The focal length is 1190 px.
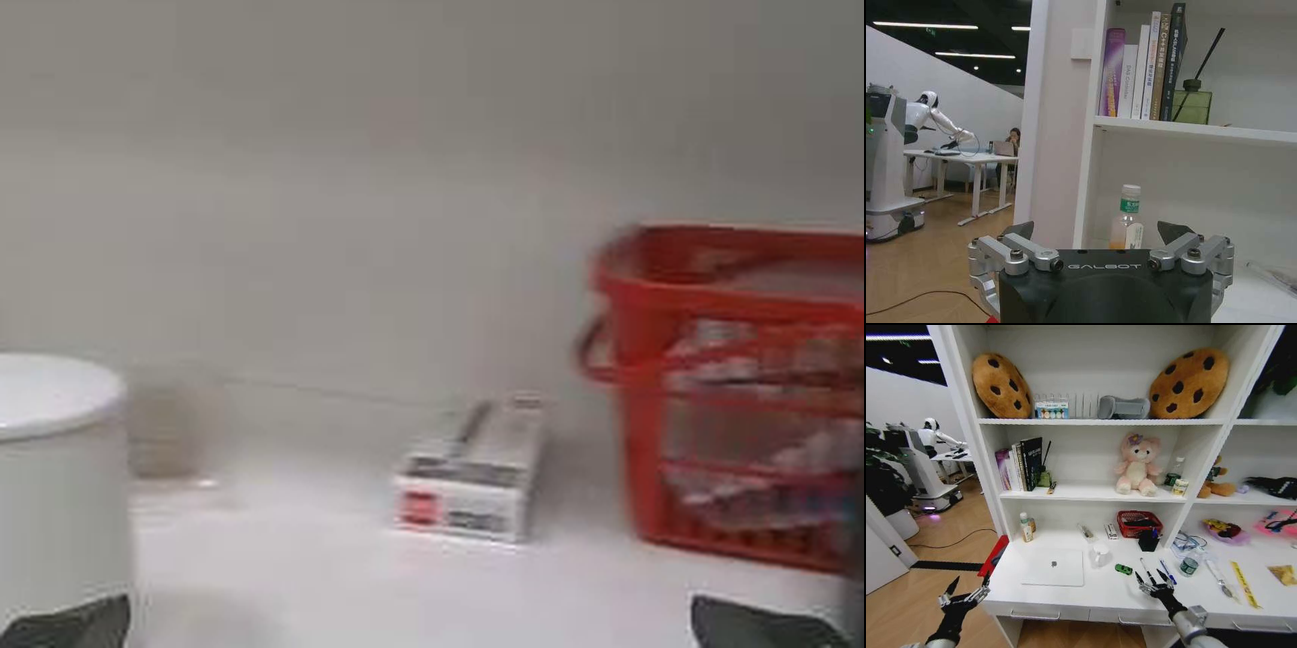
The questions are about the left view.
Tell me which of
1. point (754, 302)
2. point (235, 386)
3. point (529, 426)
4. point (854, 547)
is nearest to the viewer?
point (854, 547)

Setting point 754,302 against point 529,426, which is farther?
point 529,426

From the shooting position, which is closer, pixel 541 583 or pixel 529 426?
pixel 541 583

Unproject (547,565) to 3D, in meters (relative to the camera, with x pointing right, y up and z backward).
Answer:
(0.046, -0.099, -0.487)

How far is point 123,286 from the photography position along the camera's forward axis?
0.733m

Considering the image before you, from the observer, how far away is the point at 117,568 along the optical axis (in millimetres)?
371

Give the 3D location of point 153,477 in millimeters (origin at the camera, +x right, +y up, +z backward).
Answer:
(-126, -70, -530)

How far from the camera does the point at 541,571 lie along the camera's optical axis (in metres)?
0.480

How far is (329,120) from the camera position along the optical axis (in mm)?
676

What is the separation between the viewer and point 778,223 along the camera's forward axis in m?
0.626

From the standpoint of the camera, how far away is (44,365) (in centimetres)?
39.2

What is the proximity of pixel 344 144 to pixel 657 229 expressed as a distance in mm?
183

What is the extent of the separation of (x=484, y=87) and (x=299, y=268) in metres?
0.152

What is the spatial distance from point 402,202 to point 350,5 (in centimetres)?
11.2

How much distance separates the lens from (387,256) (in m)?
0.684

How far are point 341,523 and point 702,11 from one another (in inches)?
12.49

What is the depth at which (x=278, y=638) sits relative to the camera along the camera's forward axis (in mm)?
414

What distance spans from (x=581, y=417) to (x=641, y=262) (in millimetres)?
102

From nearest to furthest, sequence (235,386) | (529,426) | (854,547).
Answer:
(854,547)
(529,426)
(235,386)

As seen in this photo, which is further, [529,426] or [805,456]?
[529,426]

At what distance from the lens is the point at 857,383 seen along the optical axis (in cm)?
45.6

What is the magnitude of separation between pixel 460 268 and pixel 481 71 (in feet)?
0.358

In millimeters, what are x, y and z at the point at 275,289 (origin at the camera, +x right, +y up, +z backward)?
(-95, 20, -707)
